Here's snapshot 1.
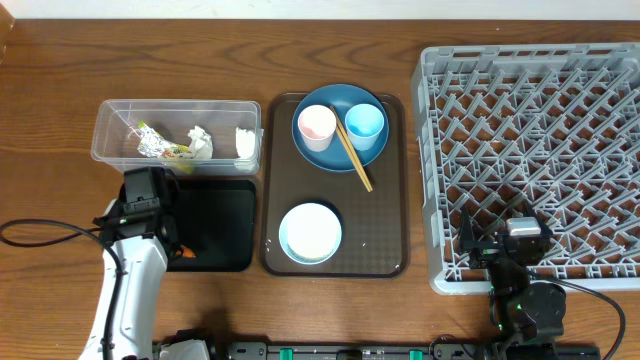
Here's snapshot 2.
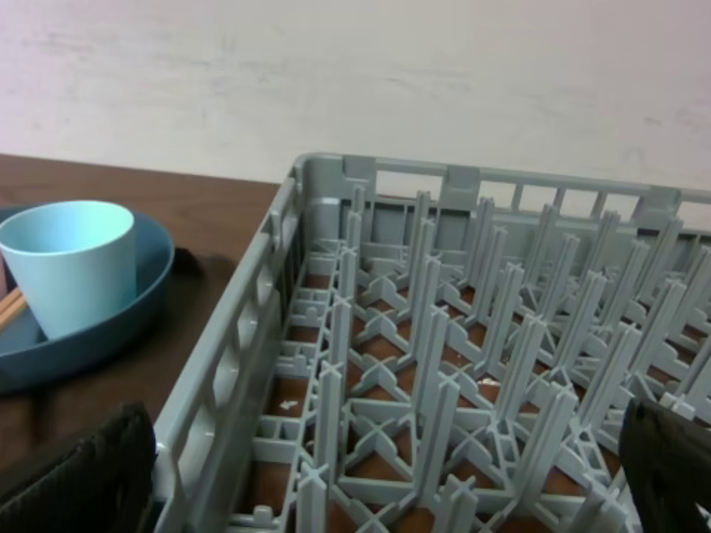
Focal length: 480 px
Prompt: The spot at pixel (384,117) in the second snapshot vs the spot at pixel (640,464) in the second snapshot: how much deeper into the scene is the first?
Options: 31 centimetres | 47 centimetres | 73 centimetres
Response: 47 centimetres

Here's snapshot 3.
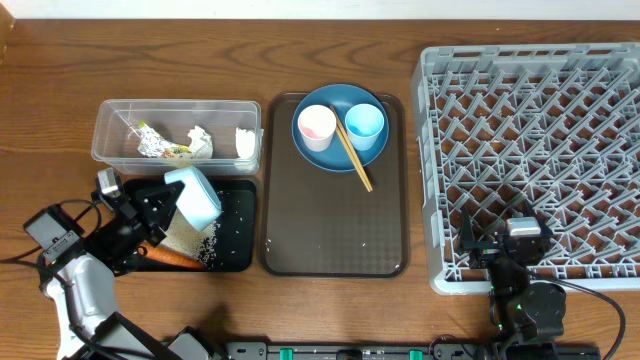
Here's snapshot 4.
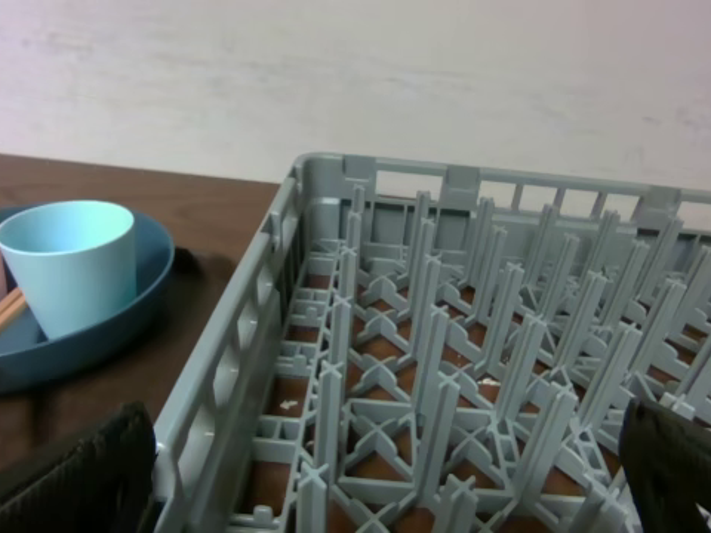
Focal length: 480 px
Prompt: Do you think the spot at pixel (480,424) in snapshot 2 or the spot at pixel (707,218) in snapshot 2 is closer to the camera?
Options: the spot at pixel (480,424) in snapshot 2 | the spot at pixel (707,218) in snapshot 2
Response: the spot at pixel (480,424) in snapshot 2

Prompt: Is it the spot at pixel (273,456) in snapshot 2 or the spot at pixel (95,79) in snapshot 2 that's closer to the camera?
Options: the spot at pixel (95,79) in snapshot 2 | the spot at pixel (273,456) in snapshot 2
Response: the spot at pixel (273,456) in snapshot 2

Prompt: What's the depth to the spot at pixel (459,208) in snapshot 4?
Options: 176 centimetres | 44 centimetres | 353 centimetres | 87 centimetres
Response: 44 centimetres

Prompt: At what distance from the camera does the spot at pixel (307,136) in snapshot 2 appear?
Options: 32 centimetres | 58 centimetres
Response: 58 centimetres

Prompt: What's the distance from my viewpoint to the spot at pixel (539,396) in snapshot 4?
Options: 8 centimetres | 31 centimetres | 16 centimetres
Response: 31 centimetres

